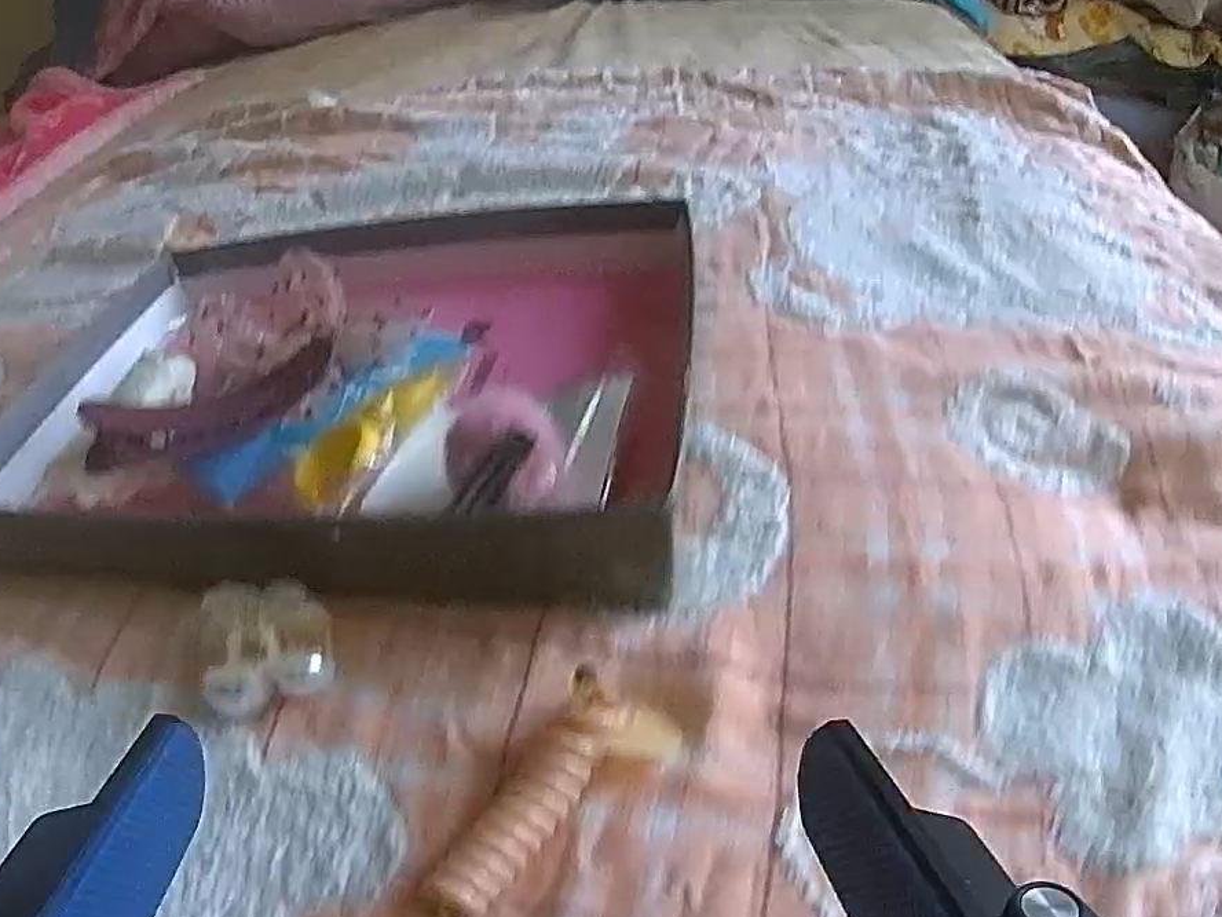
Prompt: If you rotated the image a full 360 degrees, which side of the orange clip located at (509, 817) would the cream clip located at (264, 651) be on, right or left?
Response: left

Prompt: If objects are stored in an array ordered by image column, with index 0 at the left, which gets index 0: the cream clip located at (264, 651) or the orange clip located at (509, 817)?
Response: the cream clip

